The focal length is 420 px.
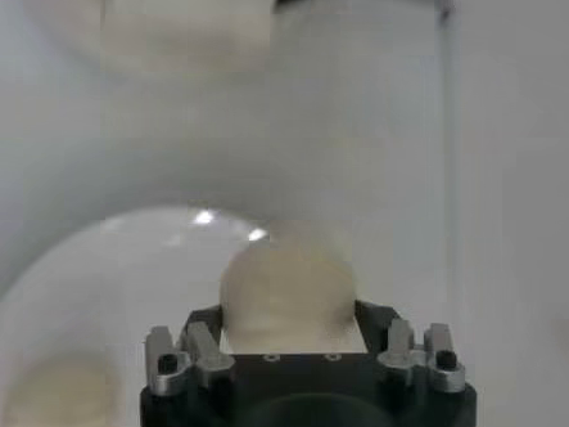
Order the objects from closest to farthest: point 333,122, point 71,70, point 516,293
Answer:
point 71,70, point 333,122, point 516,293

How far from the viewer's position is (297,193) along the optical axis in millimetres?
413

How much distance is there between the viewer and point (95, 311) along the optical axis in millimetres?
340

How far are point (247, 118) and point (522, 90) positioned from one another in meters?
0.350

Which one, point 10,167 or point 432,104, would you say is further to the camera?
point 432,104

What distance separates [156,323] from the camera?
0.356 meters

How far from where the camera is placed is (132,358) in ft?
1.140

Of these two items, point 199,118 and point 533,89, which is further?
point 533,89

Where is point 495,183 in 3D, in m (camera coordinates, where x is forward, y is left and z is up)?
(0.495, -0.243, 0.035)

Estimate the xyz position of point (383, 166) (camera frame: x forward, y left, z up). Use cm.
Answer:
(44.9, -10.4, 4.9)

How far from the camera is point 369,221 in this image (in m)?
0.439

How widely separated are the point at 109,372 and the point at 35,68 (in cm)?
25.6

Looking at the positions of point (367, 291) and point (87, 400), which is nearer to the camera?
point (87, 400)

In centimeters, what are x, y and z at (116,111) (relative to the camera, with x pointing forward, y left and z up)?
(36.0, 14.5, 8.8)

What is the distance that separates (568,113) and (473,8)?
185 mm

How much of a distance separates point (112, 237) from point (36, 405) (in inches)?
5.59

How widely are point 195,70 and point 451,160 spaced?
29.5 centimetres

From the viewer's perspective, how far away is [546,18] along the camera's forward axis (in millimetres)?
542

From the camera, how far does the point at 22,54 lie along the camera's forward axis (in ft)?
1.108

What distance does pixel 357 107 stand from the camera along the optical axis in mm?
443

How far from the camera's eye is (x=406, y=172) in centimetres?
45.9

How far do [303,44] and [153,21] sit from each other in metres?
0.215

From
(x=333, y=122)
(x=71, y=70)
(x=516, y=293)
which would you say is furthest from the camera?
(x=516, y=293)
